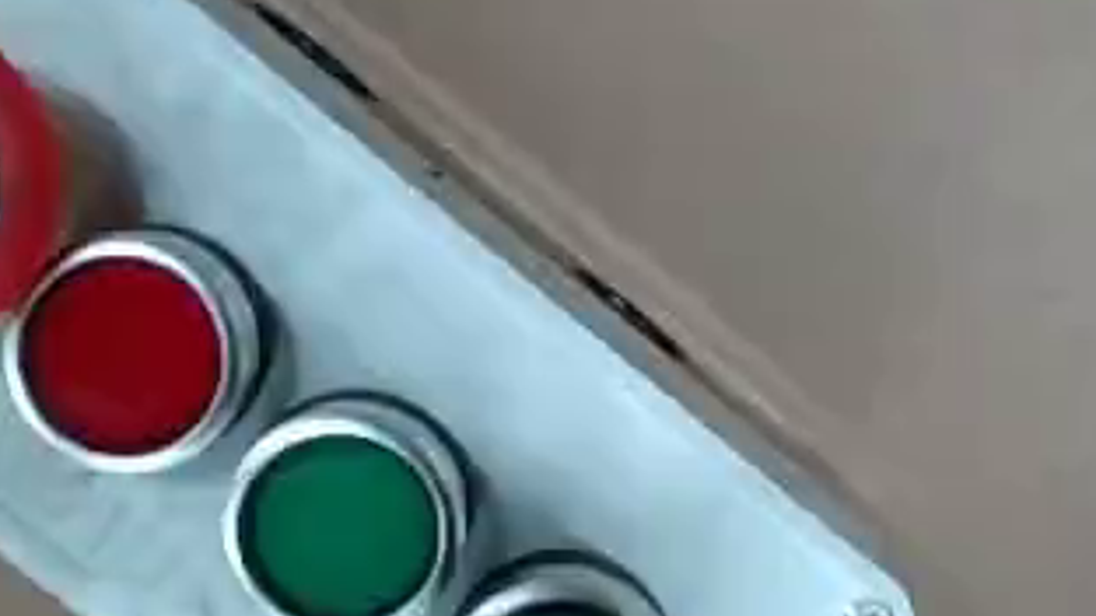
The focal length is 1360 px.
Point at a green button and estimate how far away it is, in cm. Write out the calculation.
Pixel: (341, 516)
Endpoints: (239, 532), (435, 532)
Size in pixels = 435 - 239 = 196 px
Actual size ≈ 2.4 cm
Distance = focal length · actual size / size in pixels = 1360 · 2.4 / 196 = 16.7 cm
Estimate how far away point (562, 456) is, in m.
0.173
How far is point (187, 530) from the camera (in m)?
0.173
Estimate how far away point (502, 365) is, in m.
0.171
